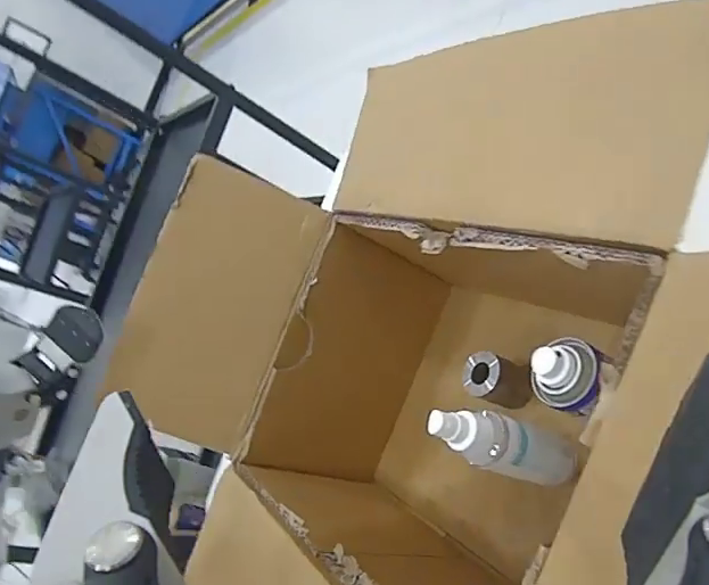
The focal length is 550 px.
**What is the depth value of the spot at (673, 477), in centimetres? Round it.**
8 cm

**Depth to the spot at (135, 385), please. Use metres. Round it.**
0.47 m

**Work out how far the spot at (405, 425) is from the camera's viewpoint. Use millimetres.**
545 mm

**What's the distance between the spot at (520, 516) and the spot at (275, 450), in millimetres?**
218 mm

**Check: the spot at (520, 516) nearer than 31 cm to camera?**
no

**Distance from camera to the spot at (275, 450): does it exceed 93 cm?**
no

